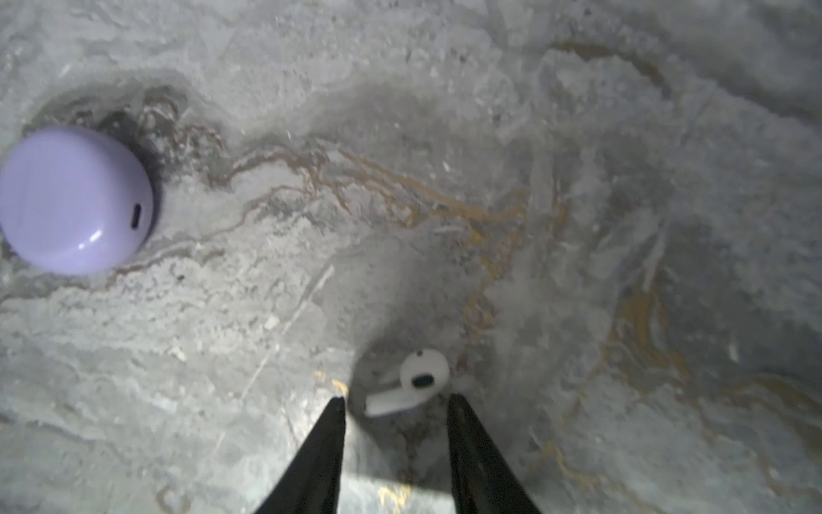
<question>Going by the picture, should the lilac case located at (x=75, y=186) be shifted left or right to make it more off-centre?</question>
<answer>left</answer>
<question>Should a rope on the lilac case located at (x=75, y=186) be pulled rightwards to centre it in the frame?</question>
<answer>yes</answer>
